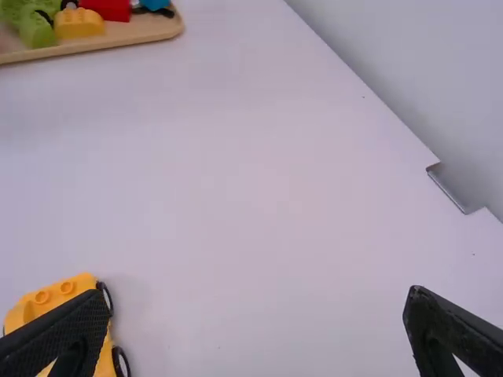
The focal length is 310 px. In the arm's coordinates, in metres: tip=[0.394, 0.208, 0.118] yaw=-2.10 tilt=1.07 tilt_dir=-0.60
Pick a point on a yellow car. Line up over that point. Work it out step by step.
Yellow car: pixel (41, 301)
Spot straight below the gripper: (230, 363)
Error right in the image ≈ -0.132 m
Error up in the image ≈ 0.033 m
Image right, in the arm's axes = (cos(yaw), sin(yaw)) = (cos(-2.10), sin(-2.10)) = (-0.505, -0.863)
Image up, in the arm's axes = (-sin(yaw), cos(yaw)) = (0.863, -0.505)
Move = error right × image right + error up × image up = -0.132 × (-0.505, -0.863) + 0.033 × (0.863, -0.505) = (0.095, 0.097) m
Target = tip + move = (0.394, 0.208) + (0.095, 0.097) = (0.489, 0.305) m
Length of the move = √(0.095² + 0.097²) = 0.136 m
Lined up already (within 0.02 m)? 0.136 ≥ 0.02, so no
